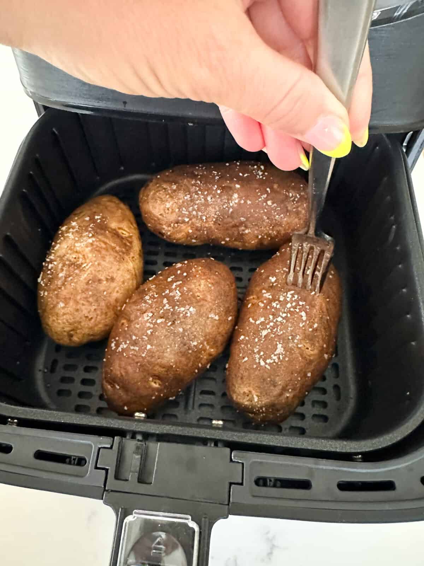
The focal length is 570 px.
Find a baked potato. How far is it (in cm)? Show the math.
Location: (281, 341)
Edges: (257, 421), (299, 254)
Size in the image = √((299 - 257)² + (421 - 254)²) = 172 px
Actual size ≈ 10.8 cm
Depth = focal length × actual size / size in the image = 570 × 10.8 / 172 = 35.8 cm
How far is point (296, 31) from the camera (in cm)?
32.8
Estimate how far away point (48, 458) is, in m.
0.288
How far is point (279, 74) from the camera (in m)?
0.262
